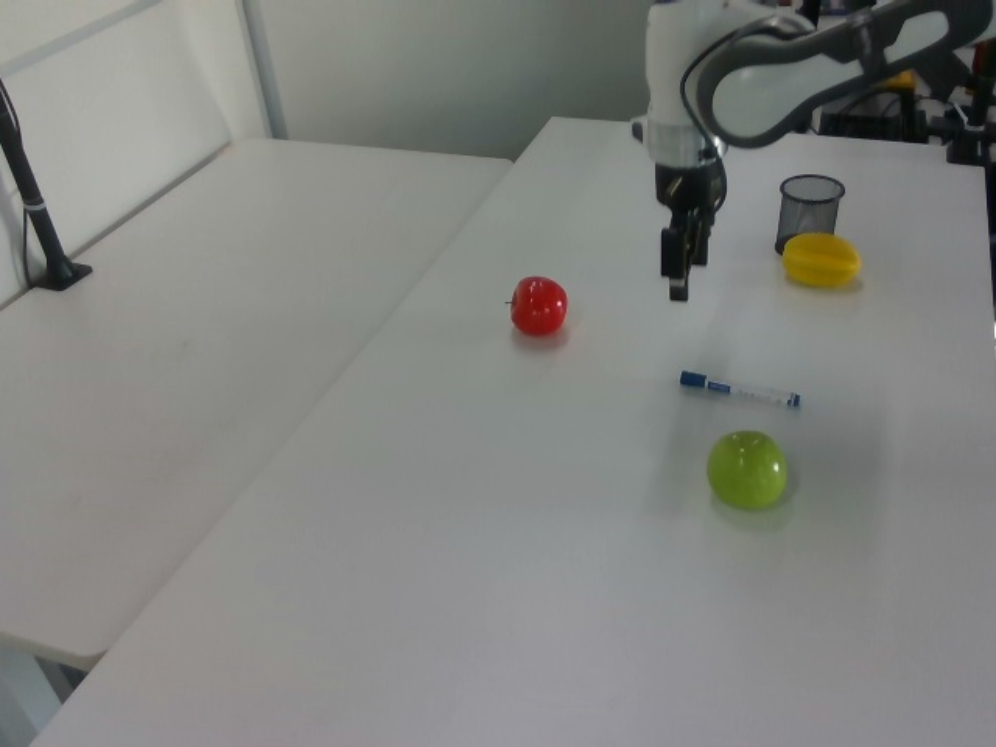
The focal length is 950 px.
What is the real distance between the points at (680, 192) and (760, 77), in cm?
20.7
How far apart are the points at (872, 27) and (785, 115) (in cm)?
10.2
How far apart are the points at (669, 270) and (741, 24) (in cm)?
27.3
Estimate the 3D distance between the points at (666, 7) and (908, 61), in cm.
24.4
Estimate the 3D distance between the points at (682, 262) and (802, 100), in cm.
24.6
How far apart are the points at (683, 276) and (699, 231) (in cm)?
5.8
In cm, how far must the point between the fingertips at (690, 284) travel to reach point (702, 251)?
4.9
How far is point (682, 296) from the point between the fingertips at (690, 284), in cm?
5.7
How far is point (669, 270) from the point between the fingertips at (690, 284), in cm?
8.5
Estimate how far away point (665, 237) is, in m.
1.062
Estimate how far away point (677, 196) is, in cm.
106.2
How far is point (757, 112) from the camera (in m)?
0.878
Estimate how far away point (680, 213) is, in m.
1.072
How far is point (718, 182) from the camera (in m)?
1.062
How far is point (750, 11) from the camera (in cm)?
94.3
